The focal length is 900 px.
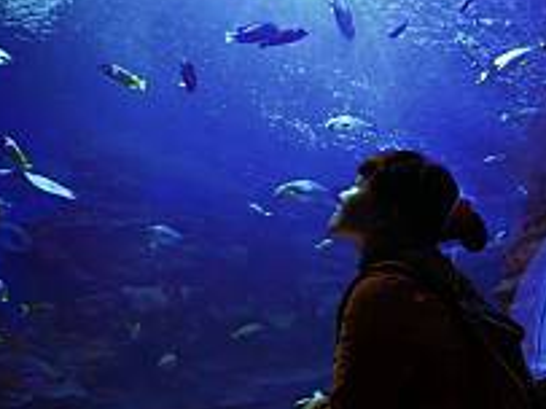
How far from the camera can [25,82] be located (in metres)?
38.1

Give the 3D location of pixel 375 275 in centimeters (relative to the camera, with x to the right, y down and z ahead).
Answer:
(19, 13, 167)

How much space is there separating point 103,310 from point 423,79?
16.5m

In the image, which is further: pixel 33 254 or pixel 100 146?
pixel 100 146

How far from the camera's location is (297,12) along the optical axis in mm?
21650

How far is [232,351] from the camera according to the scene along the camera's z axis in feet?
122

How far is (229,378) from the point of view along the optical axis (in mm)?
35510

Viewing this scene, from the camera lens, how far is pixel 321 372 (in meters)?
38.1

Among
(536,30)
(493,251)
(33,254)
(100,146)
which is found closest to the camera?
(536,30)

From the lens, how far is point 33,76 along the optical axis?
37812 millimetres

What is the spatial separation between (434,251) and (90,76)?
37141mm

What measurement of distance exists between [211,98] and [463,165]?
19.5 metres

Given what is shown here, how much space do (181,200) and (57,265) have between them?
458 inches

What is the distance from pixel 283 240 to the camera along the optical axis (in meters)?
47.6

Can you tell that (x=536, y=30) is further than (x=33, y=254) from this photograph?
No

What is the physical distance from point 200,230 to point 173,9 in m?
18.7

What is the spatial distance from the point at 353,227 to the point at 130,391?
3035 centimetres

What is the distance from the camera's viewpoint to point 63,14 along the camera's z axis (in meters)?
32.2

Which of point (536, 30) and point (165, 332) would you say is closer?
point (536, 30)

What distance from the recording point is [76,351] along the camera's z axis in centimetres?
3062

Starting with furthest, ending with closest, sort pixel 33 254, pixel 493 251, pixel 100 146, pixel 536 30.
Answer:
pixel 100 146 > pixel 33 254 > pixel 493 251 > pixel 536 30

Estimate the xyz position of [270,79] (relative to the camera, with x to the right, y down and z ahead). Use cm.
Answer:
(5, -453, 3421)

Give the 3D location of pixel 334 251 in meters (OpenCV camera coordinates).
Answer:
(2.59, 1.95, 37.70)
